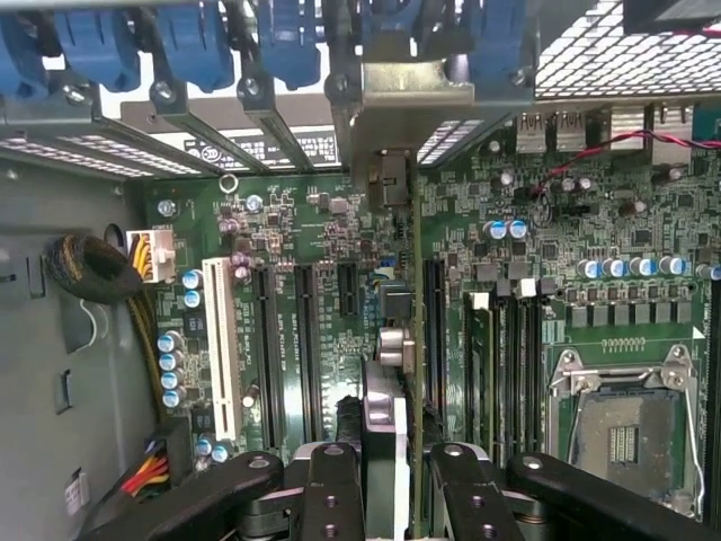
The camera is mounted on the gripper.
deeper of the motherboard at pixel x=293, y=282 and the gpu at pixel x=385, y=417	The motherboard
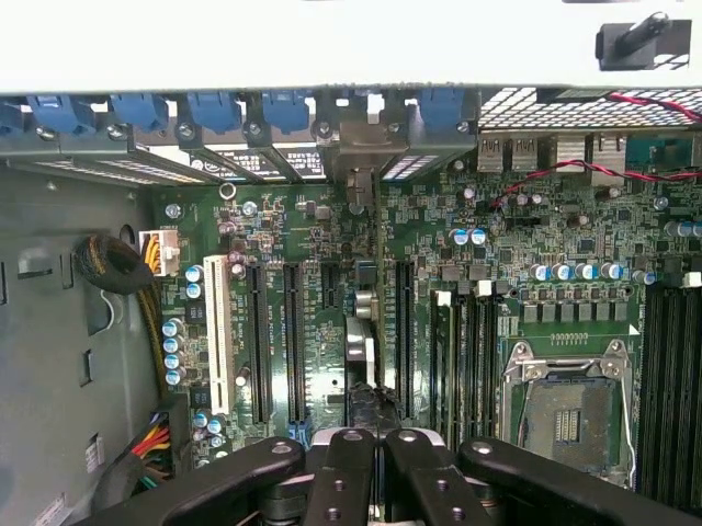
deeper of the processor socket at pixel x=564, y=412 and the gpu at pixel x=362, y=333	The processor socket
